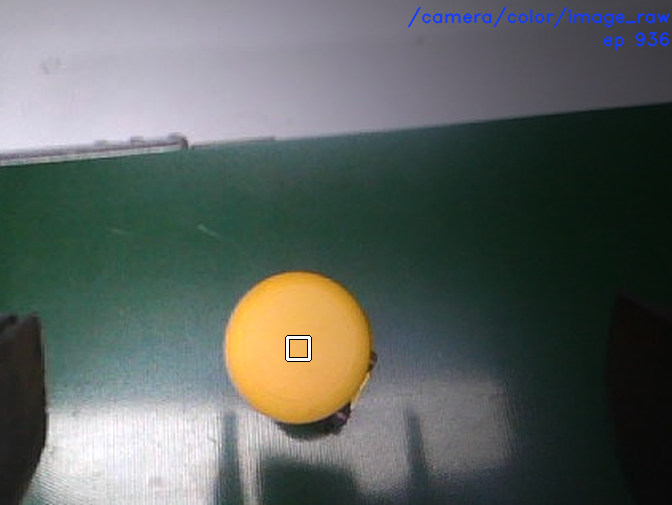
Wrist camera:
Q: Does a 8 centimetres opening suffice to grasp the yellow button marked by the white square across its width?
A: yes
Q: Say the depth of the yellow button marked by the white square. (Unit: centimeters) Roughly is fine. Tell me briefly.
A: Depth: 19 centimetres.
